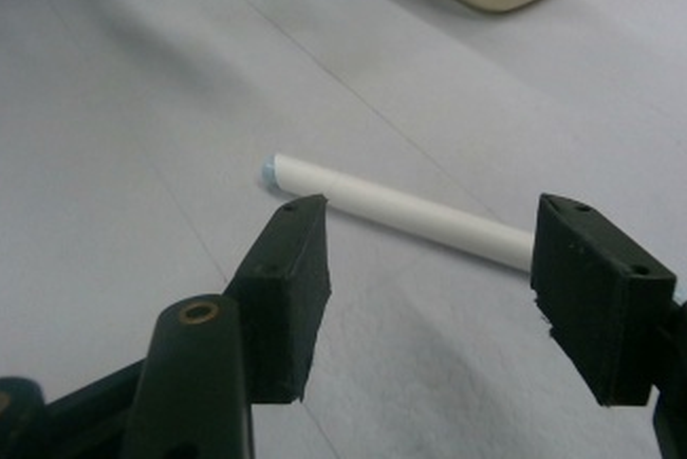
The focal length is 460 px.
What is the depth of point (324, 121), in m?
0.203
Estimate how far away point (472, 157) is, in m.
0.193
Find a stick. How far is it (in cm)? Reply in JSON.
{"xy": [398, 210], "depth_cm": 16.2}
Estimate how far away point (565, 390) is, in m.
0.134
